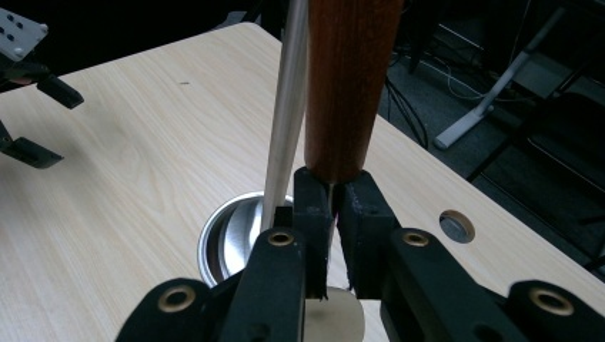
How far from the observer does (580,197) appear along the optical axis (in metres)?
1.36

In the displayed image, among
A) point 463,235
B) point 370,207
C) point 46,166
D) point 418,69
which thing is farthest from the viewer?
point 418,69

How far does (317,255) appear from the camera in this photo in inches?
3.04

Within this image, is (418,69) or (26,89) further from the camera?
(418,69)

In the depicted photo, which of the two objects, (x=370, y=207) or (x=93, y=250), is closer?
(x=370, y=207)

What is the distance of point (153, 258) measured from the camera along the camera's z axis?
0.33 meters

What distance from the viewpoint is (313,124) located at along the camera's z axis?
84 millimetres

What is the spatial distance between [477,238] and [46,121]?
0.59m

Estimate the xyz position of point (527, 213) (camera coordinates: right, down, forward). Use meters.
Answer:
(0.928, 0.175, 1.268)

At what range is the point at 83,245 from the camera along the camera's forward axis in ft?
1.06

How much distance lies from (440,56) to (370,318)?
1989 mm

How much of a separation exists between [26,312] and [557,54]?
1766mm

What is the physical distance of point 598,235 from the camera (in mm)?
1243

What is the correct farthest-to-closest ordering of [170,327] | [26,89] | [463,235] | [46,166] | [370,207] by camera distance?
1. [26,89]
2. [463,235]
3. [46,166]
4. [370,207]
5. [170,327]

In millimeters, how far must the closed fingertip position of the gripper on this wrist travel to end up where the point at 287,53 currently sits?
81

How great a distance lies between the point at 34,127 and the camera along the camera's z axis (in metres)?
0.40

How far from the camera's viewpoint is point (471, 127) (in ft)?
4.99

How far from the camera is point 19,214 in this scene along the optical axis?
33.3cm

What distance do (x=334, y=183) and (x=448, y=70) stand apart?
205.8 centimetres

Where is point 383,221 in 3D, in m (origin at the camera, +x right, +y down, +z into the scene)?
(0.020, 0.012, 0.075)

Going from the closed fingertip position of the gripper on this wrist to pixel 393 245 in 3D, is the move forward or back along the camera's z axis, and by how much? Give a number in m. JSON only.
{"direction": "back", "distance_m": 0.043}

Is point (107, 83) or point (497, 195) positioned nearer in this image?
point (107, 83)

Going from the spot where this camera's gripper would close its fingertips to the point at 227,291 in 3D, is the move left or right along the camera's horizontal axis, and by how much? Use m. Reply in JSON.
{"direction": "left", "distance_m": 0.025}

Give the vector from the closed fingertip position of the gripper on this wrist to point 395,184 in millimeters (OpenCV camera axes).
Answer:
(124, 13, 328)

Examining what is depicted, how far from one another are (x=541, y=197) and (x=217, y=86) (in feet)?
4.79

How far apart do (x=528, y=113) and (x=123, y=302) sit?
6.712ft

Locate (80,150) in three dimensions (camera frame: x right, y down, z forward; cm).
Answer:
(-28.3, -2.6, 39.4)
